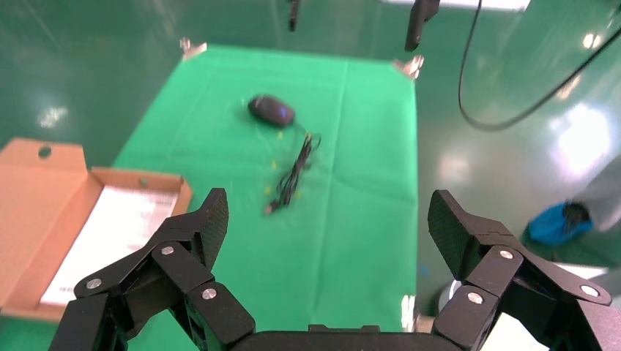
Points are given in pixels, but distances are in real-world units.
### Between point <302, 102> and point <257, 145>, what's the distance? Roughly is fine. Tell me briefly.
My estimate is 6 inches.

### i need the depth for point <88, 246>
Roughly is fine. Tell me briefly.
The camera is 20 inches from point <88, 246>.

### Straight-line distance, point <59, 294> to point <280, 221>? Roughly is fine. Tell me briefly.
Estimated: 14 inches.

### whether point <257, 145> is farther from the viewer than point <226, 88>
No.

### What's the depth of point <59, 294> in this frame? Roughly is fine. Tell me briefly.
The camera is 19 inches from point <59, 294>.

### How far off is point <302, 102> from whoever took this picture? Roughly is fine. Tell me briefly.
Close to 28 inches.

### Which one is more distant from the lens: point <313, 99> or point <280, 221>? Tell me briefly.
Point <313, 99> is the more distant one.

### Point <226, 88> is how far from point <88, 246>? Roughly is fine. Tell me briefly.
approx 17 inches

